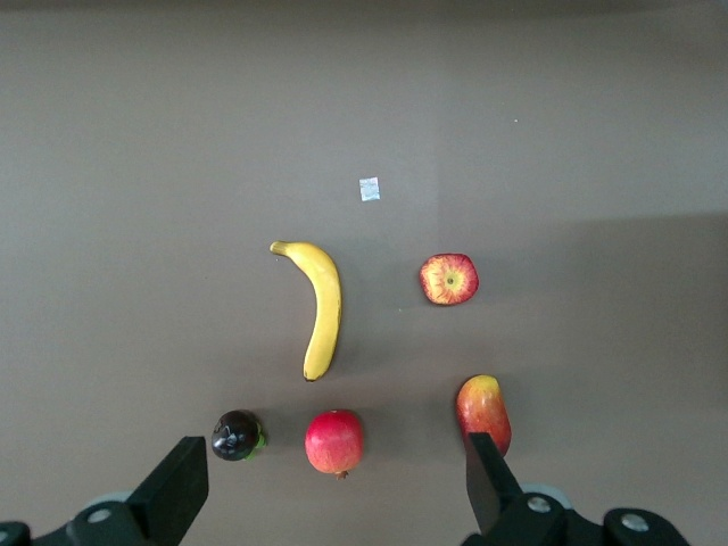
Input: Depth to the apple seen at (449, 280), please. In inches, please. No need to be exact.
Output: I'd estimate 21 inches.
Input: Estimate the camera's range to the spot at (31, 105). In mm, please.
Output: Maybe 586 millimeters.
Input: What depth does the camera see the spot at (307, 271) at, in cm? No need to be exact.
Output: About 57 centimeters from the camera.
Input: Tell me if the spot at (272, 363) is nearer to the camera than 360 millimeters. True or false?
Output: False.
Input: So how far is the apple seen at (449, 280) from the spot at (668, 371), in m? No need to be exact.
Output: Straight line: 0.35 meters.
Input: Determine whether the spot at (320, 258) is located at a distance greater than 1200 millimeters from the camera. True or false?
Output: False.
